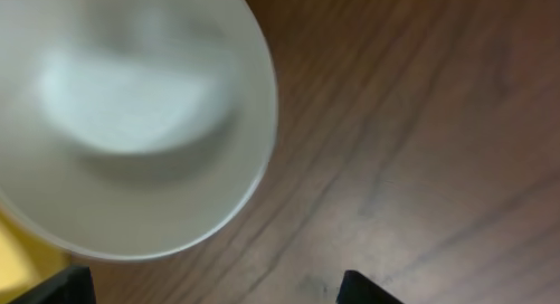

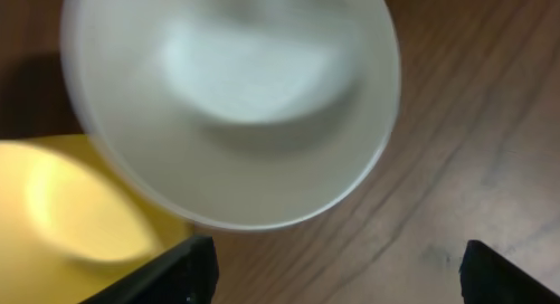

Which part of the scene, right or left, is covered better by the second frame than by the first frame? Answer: Left
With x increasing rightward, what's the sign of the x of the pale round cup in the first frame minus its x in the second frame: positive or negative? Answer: Negative
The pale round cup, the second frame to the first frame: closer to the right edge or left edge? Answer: Left edge
